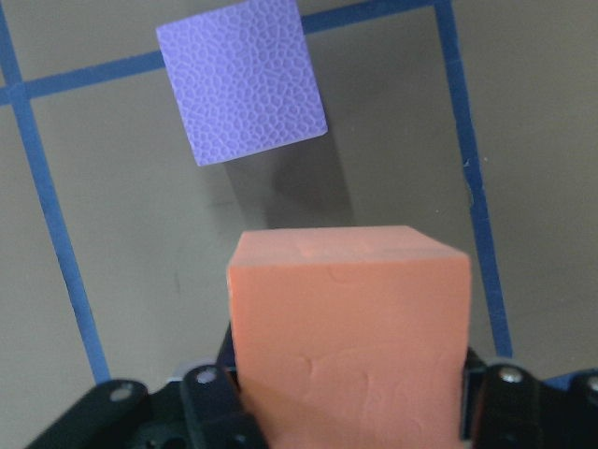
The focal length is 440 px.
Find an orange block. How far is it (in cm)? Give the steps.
Position in the image: (349, 317)
Opposite edges: (233, 337), (466, 337)
Size in pixels = 466 - 233 = 233 px
True size ~ 6.1 cm
Distance from the camera = focal length * true size / size in pixels = 440 * 6.1 / 233 = 11.5 cm
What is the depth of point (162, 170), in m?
0.247
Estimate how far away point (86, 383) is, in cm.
26.4
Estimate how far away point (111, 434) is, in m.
0.090
